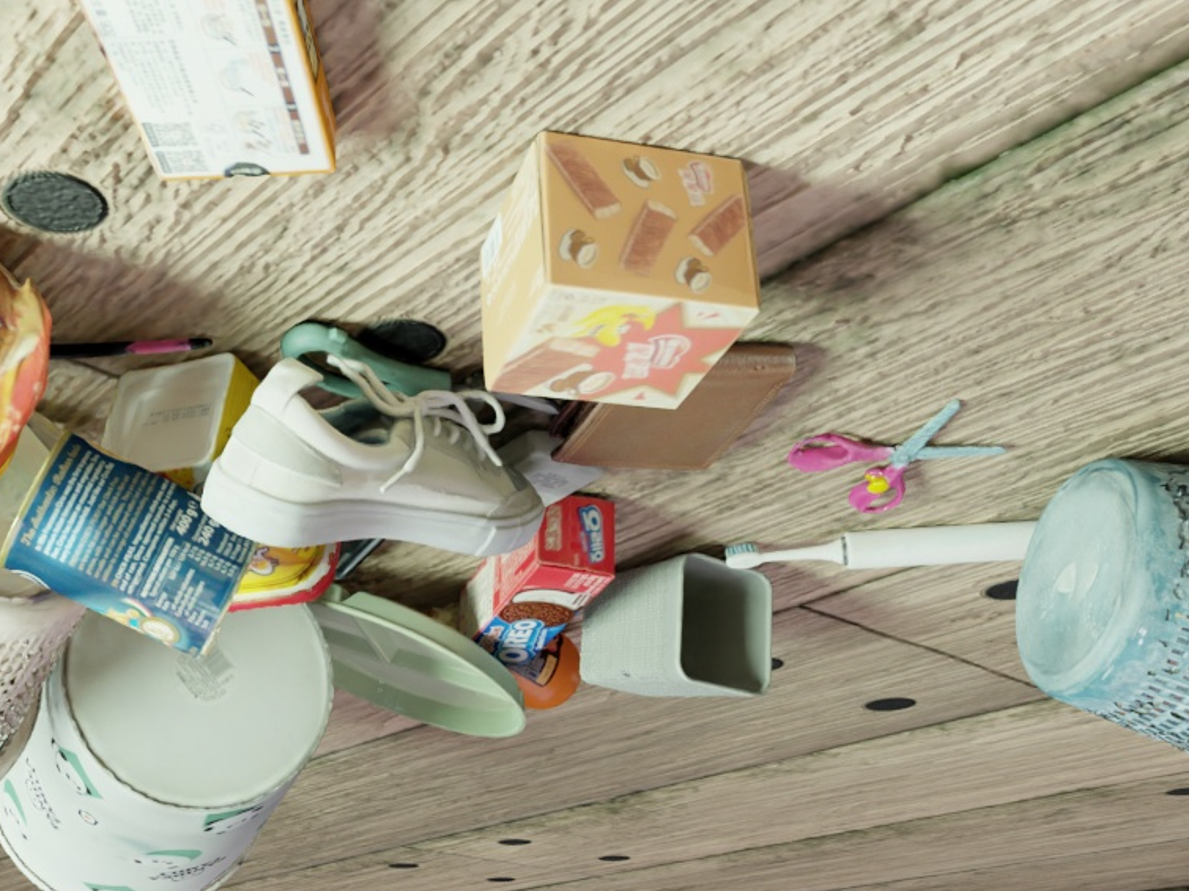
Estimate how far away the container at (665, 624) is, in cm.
104.5
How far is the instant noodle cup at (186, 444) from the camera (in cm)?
80.2
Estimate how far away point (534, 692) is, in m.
1.113
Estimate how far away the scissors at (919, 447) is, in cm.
87.3
